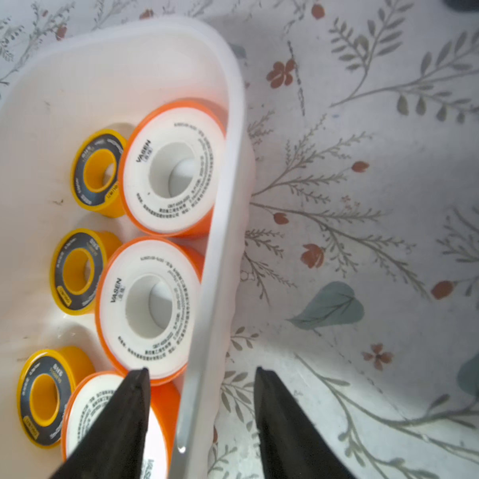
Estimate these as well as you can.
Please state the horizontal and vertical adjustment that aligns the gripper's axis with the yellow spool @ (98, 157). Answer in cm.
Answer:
left 7.3, then up 4.9
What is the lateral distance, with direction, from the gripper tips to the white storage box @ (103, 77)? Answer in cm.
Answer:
left 6.1
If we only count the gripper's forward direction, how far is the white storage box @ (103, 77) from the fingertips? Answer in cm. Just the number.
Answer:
12.5
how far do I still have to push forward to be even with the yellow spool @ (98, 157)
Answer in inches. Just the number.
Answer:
5.1
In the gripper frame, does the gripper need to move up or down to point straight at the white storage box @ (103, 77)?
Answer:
up
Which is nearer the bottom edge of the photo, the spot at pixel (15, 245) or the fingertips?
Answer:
the fingertips
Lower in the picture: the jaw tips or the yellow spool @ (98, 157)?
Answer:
the jaw tips
